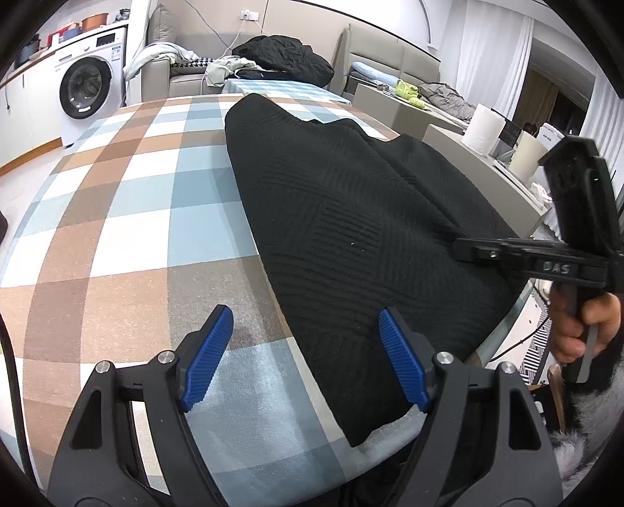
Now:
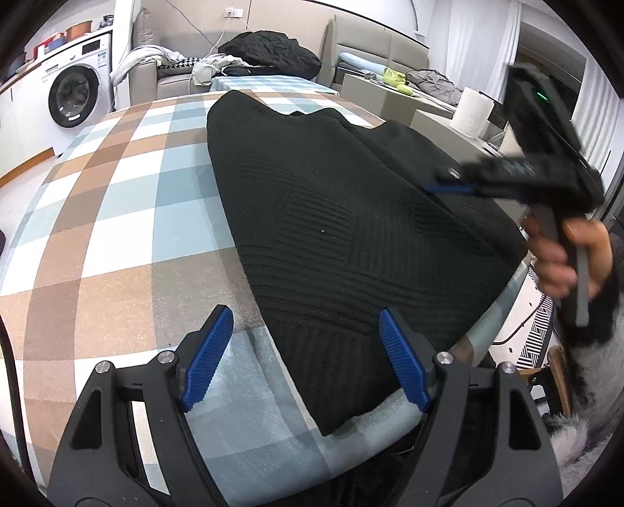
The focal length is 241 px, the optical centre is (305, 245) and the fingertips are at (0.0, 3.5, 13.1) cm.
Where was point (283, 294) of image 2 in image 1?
[313, 305]
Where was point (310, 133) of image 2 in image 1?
[331, 143]
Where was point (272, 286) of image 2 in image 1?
[302, 297]
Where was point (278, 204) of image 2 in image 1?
[306, 214]
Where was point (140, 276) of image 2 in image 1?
[154, 280]
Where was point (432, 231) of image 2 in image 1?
[449, 250]
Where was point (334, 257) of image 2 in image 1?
[363, 271]
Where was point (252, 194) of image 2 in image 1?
[275, 202]
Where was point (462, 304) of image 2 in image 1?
[473, 322]
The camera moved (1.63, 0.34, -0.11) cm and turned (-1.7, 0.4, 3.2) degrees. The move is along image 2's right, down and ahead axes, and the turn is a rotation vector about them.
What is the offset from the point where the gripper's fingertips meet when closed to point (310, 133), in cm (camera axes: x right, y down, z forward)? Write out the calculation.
Same point in image 1: (331, 143)
Lens distortion: too large to triangulate
Estimated depth ~ 30.4 cm
Right of the camera ~ 0.7 cm
Down from the camera ~ -15.2 cm
From the fingertips = (right, down, depth) - fingertips = (0.7, -15.2, 30.4) - (0.0, 3.5, 13.1) = (0.7, -18.7, 17.3) cm
Between the fingers? no
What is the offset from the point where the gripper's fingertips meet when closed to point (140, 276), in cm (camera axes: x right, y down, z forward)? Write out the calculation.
Same point in image 1: (154, 280)
Lens distortion: too large to triangulate
Estimated depth ~ 14.9 cm
Right of the camera ~ -12.5 cm
Down from the camera ~ 2.3 cm
From the fingertips = (right, down, depth) - fingertips = (-12.5, 2.3, 14.9) - (0.0, 3.5, 13.1) = (-12.5, -1.2, 1.8) cm
Between the fingers? no
